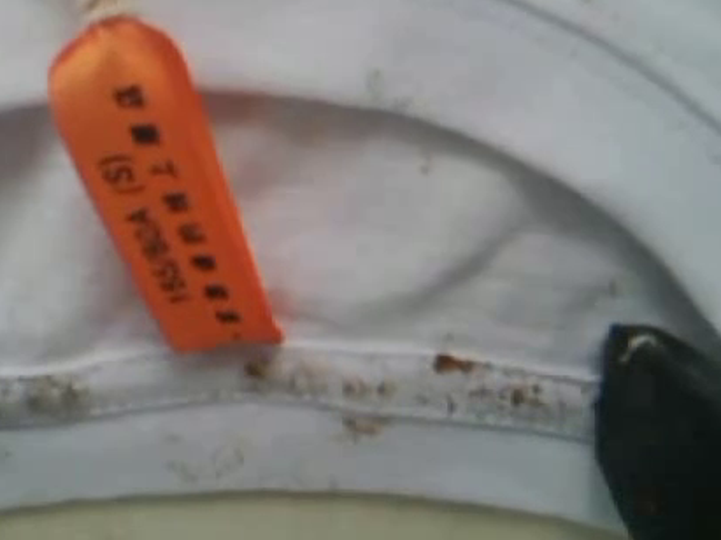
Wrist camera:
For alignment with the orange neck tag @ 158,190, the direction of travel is left.
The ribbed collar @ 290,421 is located 0.8 cm from the end effector's fingertips.
